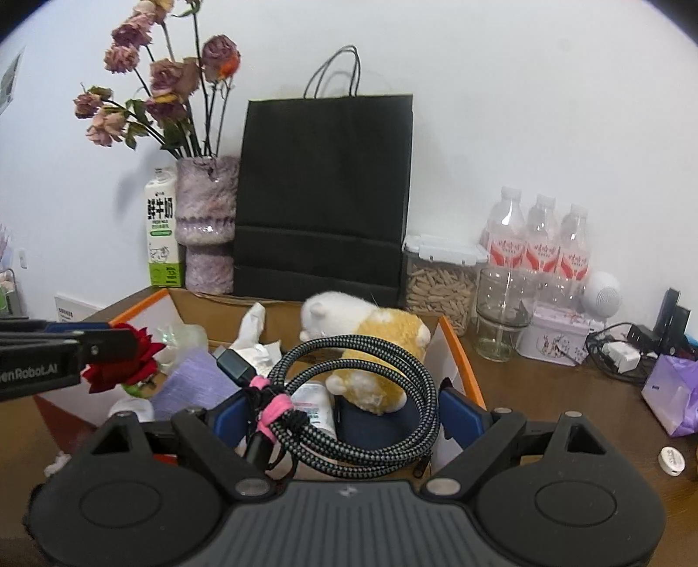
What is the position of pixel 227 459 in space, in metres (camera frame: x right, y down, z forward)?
(-0.028, 0.033, 0.064)

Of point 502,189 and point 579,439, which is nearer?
point 579,439

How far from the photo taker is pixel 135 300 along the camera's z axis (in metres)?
0.500

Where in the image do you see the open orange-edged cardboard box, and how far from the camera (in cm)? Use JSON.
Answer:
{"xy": [462, 371], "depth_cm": 24.7}

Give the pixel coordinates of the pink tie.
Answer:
(273, 410)

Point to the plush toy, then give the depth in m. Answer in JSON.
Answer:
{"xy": [396, 328], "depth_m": 0.262}

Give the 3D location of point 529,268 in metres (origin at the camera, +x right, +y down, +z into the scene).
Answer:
(0.274, -0.071, 0.440)

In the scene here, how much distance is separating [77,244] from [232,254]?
0.703m

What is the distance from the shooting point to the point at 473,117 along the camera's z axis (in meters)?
0.425

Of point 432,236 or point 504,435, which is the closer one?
point 504,435

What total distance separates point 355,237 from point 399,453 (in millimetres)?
352

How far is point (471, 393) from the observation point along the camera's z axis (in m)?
0.216

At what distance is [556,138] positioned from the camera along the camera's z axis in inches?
15.67

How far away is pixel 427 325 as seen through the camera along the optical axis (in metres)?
0.338

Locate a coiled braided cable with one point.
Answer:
(361, 392)

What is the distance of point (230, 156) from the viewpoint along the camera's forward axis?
0.450 m

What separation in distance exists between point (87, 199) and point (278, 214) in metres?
0.721

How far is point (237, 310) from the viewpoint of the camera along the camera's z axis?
1.173 ft

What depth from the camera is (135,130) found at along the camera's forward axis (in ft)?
1.295

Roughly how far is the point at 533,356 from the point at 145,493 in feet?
1.538

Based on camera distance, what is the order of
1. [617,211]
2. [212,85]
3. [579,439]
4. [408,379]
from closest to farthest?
1. [579,439]
2. [408,379]
3. [212,85]
4. [617,211]
